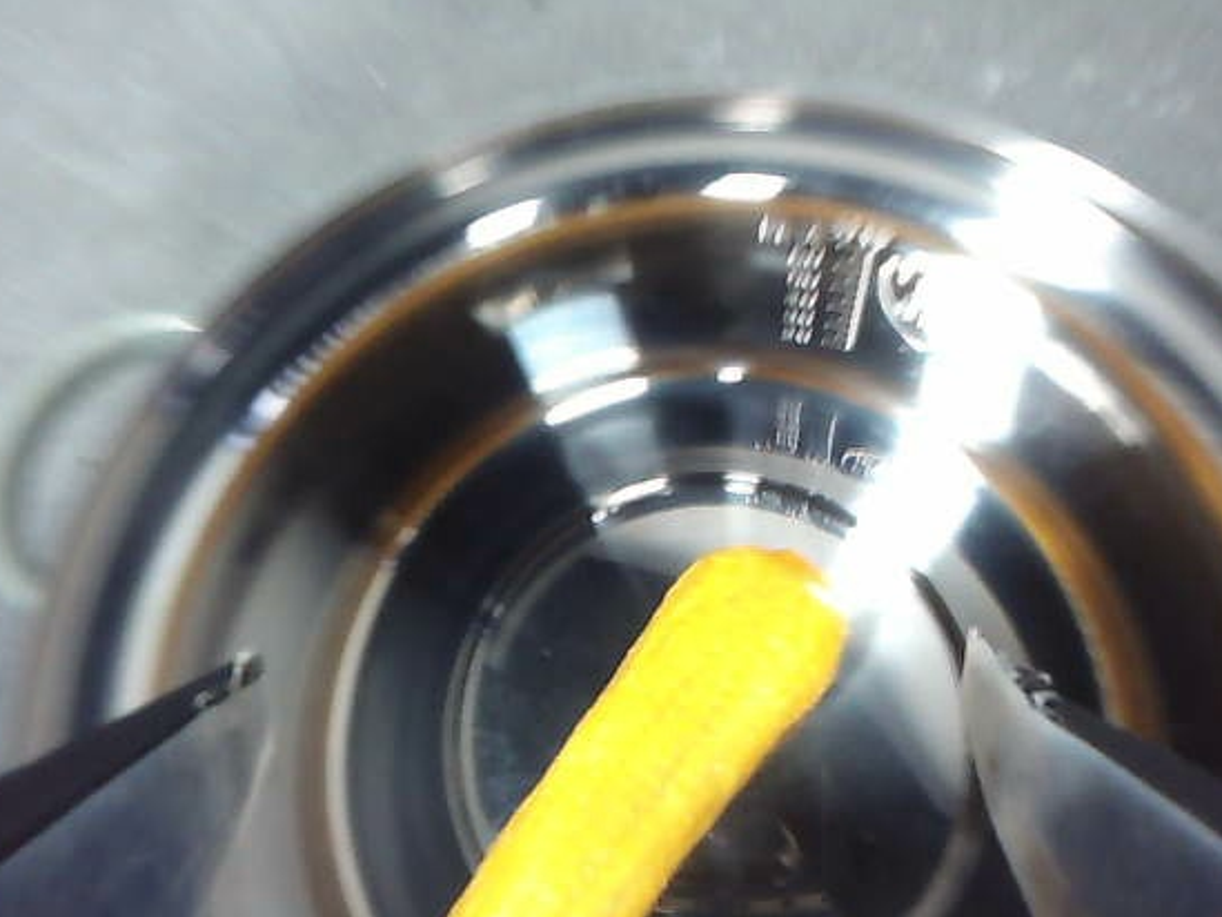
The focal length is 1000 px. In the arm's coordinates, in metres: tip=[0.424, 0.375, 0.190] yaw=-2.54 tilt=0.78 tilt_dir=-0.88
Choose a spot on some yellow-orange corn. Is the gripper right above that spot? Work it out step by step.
Yellow-orange corn: pixel (651, 793)
Spot straight below the gripper: (654, 768)
Error right in the image ≈ -0.001 m
Error up in the image ≈ -0.004 m
Image right, in the arm's axes = (cos(yaw), sin(yaw)) = (cos(-2.54), sin(-2.54)) = (-0.824, -0.566)
Image up, in the arm's axes = (-sin(yaw), cos(yaw)) = (0.566, -0.824)
Move = error right × image right + error up × image up = -0.001 × (-0.824, -0.566) + (-0.004) × (0.566, -0.824) = (-0.001, 0.004) m
Goal = tip + move = (0.424, 0.375) + (-0.001, 0.004) = (0.423, 0.379) m
Distance to move = √((-0.001)² + 0.004²) = 0.004 m
Lined up (within 0.02 m)? 0.004 < 0.02, so yes
